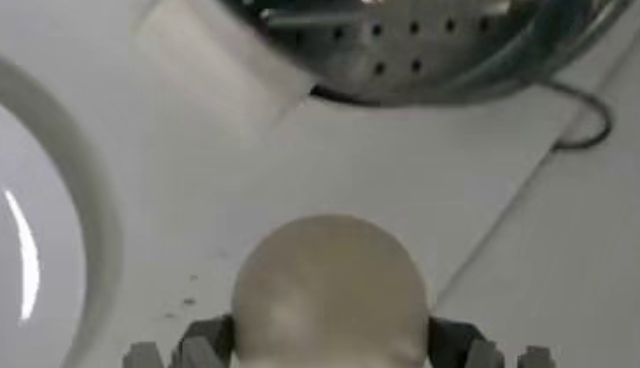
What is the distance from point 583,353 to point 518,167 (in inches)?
8.77

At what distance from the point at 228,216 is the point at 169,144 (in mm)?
78

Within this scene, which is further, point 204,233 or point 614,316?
point 614,316

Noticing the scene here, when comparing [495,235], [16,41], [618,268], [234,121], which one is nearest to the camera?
[234,121]

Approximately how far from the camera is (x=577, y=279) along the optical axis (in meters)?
0.595

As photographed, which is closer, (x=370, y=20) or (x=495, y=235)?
(x=370, y=20)

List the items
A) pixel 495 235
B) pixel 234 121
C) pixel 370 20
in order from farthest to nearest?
pixel 495 235 → pixel 370 20 → pixel 234 121

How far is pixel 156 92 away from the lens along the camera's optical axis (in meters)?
0.454

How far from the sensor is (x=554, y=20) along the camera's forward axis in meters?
0.346

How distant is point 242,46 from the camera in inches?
10.62

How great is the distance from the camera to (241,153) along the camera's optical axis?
1.575ft

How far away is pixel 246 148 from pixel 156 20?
22.5cm

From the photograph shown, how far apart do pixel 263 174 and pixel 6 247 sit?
0.687 ft

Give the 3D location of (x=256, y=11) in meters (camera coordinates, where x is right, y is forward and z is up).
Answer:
(-0.036, 0.328, 0.098)

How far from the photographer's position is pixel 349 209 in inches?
20.22

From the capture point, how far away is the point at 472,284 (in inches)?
21.83

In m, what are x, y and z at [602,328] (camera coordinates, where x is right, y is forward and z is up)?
(0.300, 0.615, -0.154)

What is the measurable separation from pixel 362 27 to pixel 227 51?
0.351 ft

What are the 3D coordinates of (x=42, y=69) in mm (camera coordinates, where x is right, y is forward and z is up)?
(-210, 429, 87)

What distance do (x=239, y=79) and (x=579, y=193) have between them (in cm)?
43.0

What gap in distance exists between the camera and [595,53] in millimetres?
570

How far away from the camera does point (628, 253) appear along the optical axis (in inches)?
24.01

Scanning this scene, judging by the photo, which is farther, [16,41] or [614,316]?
[614,316]
